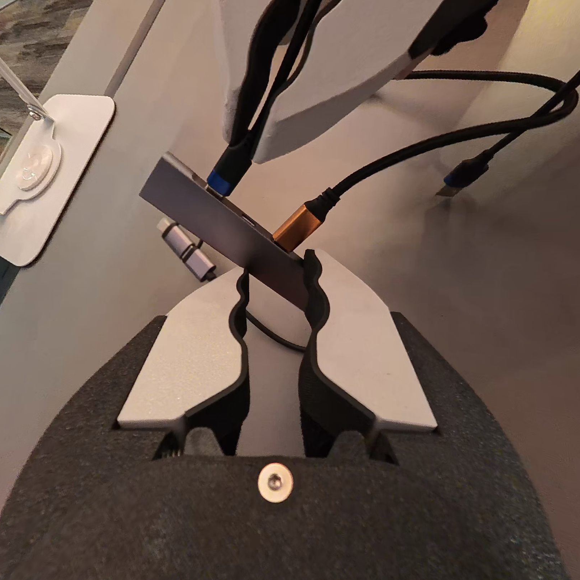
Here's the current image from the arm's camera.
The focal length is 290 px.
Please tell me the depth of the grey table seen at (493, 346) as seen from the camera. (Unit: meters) 0.158 m
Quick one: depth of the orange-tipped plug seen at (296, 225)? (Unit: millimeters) 124 mm
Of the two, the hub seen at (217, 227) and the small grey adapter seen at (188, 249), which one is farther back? the small grey adapter
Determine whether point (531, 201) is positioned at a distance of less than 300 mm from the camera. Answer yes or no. yes
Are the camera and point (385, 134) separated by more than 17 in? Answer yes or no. no
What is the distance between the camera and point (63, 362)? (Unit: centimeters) 25.6 cm
